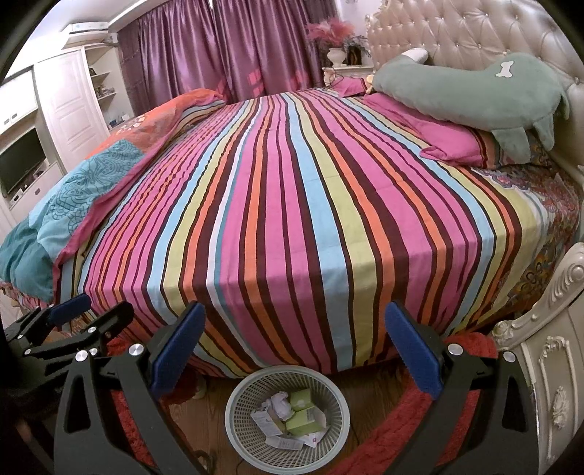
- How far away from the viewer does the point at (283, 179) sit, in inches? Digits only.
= 16.5
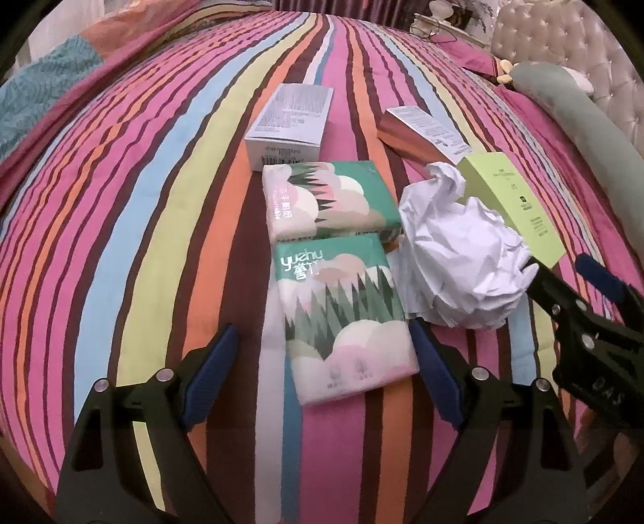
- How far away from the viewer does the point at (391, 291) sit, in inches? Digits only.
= 4.2
